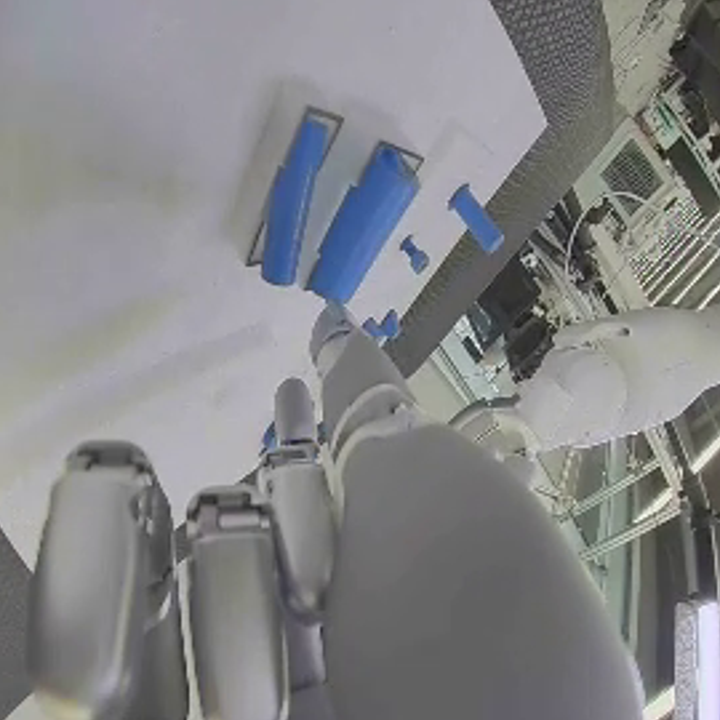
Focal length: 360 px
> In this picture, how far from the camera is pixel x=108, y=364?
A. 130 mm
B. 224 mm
A.
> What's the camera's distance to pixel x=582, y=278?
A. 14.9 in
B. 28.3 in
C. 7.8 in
B.
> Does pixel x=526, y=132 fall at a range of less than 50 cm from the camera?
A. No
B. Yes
B.
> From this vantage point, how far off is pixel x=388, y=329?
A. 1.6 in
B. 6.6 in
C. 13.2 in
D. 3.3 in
C.
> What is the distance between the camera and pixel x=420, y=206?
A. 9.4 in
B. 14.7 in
A.
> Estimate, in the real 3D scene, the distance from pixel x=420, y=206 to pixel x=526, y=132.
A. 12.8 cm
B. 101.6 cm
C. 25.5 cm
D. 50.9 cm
A.
